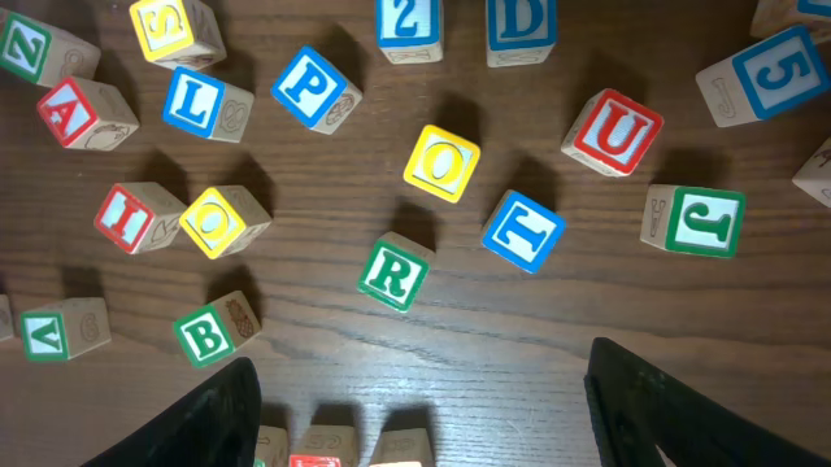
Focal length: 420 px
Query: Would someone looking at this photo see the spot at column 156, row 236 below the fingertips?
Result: no
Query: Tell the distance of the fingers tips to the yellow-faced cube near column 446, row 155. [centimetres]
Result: 12.9
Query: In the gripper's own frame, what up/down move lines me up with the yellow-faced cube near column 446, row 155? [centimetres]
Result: 2.1 up
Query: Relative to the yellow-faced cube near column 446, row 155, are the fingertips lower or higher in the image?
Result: lower
